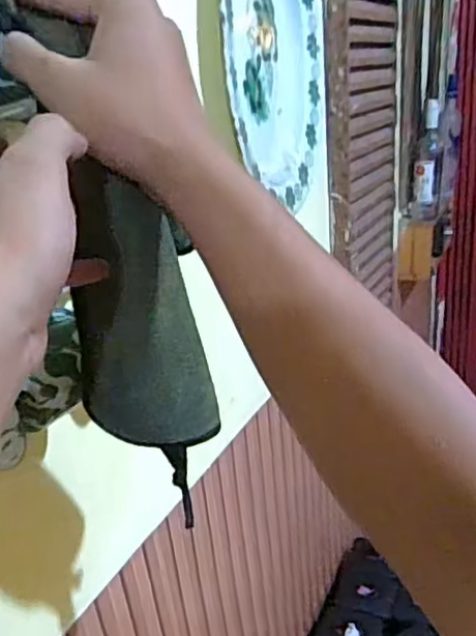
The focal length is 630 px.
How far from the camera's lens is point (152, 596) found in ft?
2.343

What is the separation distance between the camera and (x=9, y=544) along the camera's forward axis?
1.706ft

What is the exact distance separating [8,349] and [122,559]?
0.455 metres

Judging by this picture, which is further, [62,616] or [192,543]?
[192,543]

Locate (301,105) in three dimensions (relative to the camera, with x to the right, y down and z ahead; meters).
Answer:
(0.095, -0.300, 0.959)

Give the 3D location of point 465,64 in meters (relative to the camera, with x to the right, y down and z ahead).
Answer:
(0.710, -0.774, 2.029)

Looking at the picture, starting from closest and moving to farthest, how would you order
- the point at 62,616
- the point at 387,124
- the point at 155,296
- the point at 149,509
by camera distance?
the point at 155,296 < the point at 62,616 < the point at 149,509 < the point at 387,124

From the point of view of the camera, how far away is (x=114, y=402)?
42.8 centimetres

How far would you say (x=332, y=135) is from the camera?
112.7 cm

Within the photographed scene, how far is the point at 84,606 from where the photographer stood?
597mm

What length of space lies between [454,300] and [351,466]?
2123 millimetres

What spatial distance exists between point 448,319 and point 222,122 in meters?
1.756

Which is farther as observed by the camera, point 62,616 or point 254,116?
point 254,116

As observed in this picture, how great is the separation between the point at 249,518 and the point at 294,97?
2.028 feet

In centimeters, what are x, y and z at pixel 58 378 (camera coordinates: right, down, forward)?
(-12.5, 4.5, 45.9)

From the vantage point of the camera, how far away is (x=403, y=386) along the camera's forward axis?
0.285 metres

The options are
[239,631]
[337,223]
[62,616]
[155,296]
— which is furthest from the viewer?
[337,223]

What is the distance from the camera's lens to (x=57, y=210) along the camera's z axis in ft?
0.931

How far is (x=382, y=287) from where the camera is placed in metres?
1.406

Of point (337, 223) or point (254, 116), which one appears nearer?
point (254, 116)

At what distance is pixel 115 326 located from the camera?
413mm

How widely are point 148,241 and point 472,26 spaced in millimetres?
1966

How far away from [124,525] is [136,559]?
0.051 meters
